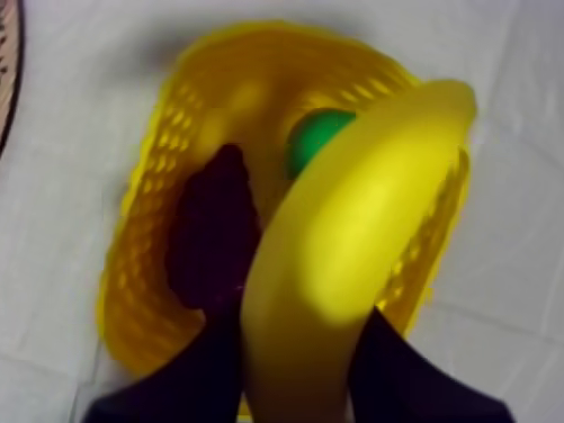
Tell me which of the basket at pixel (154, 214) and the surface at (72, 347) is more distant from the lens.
the surface at (72, 347)
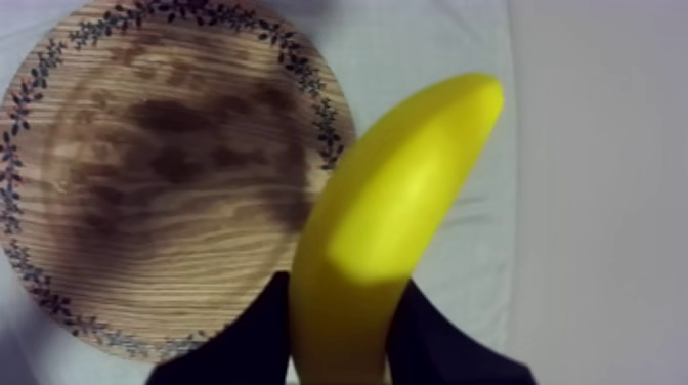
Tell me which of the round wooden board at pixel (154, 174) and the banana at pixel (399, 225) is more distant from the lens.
the round wooden board
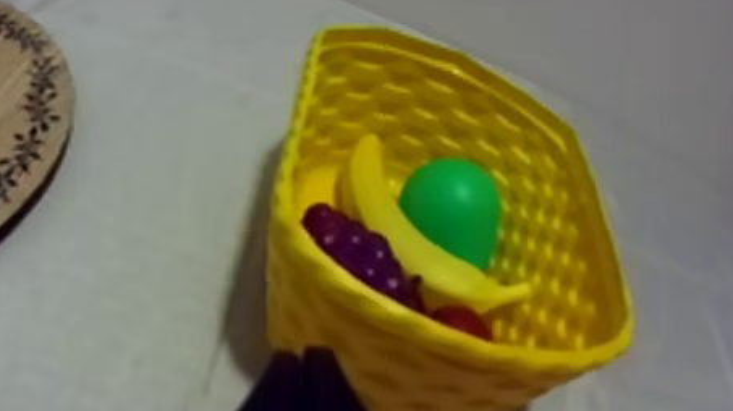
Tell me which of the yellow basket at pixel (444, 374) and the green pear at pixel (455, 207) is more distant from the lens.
the green pear
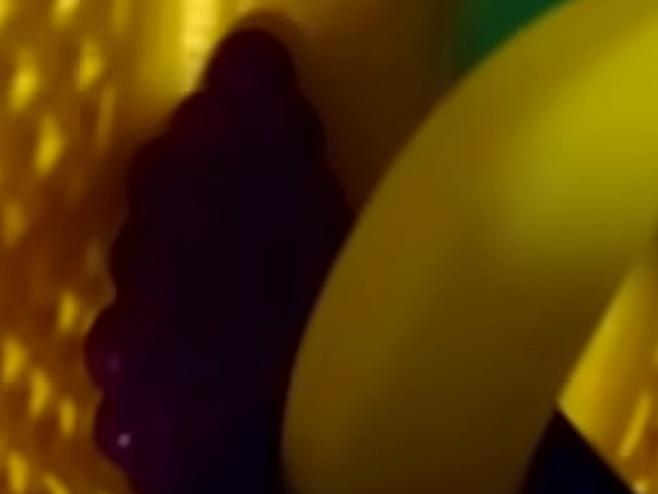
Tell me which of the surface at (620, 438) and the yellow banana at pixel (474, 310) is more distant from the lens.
the surface at (620, 438)
